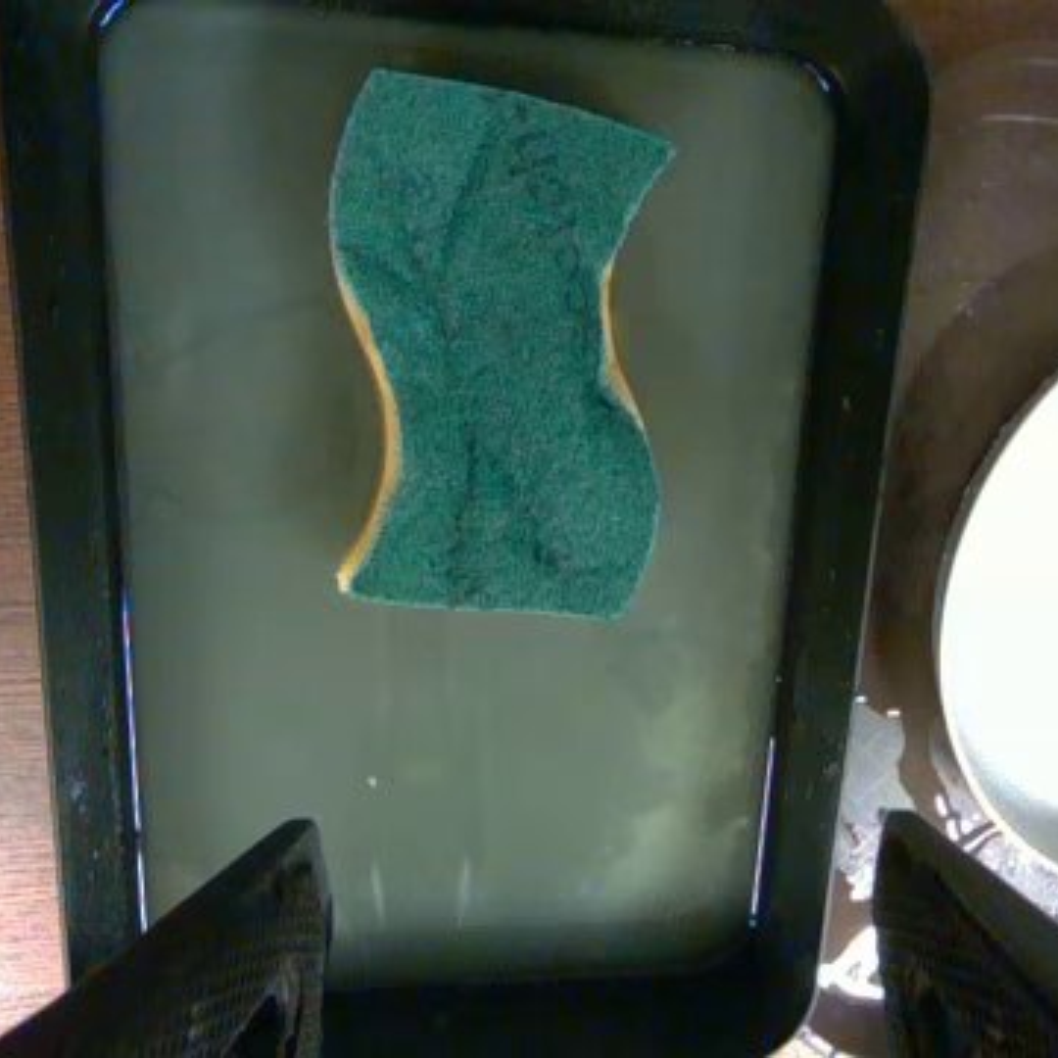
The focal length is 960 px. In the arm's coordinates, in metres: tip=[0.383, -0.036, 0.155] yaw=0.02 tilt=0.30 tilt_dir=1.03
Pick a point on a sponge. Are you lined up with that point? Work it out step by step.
Sponge: pixel (492, 180)
Going straight down, the gripper lands at: (511, 557)
Gap right in the image: about -0.003 m
Gap up in the image: about 0.083 m
Image right, in the arm's axes = (cos(yaw), sin(yaw)) = (cos(0.02), sin(0.02)) = (1.000, 0.020)
Image up, in the arm's axes = (-sin(yaw), cos(yaw)) = (-0.020, 1.000)
Move = gap right * image right + gap up * image up = -0.003 * (1.000, 0.020) + 0.083 * (-0.020, 1.000) = (-0.005, 0.083) m
Goal = tip + move = (0.383, -0.036) + (-0.005, 0.083) = (0.378, 0.047) m
Distance to move = sqrt((-0.005)^2 + 0.083^2) = 0.083 m
Lined up (within 0.02 m)? 0.083 >= 0.02, so no
